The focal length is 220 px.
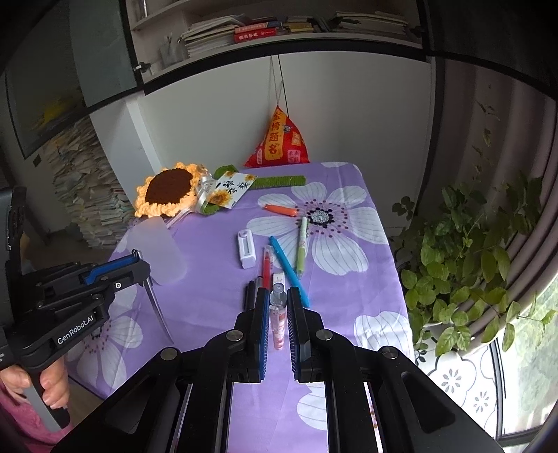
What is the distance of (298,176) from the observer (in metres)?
0.46

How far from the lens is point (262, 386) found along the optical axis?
0.20 metres

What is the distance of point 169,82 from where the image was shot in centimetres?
53.9

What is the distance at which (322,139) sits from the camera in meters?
0.68

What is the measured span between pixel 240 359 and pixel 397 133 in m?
0.82

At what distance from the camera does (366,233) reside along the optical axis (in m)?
0.34

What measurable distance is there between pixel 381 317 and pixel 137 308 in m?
0.37

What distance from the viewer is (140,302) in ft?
0.99

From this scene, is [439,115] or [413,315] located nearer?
[413,315]

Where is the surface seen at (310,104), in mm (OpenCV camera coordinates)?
(109, -428, 589)

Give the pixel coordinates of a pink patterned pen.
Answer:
(278, 321)

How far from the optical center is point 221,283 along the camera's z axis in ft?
1.03

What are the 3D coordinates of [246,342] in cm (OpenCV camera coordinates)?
(-1.2, 4.1, 7.7)

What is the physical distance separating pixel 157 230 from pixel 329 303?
0.864 ft

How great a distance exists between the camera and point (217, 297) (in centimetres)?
29.7

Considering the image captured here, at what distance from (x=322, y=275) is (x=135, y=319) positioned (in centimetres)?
30.9

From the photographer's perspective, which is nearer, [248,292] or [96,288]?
[96,288]
